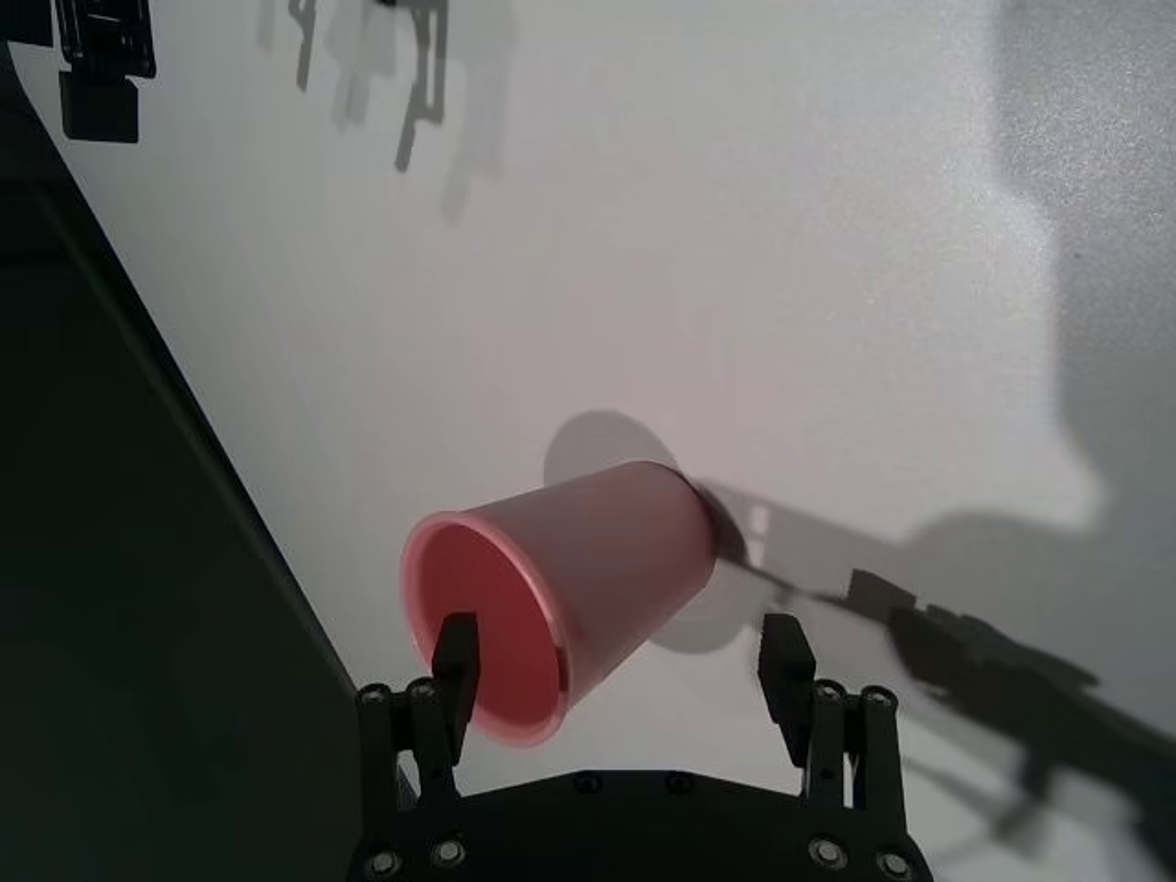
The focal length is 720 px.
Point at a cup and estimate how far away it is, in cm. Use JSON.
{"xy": [599, 572], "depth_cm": 18.6}
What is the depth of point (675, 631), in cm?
25.6
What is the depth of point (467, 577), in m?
0.22
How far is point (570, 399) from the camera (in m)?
0.27
